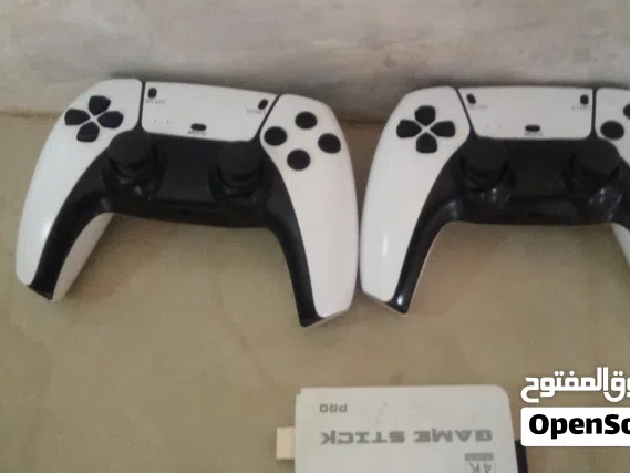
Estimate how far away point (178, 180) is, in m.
0.296
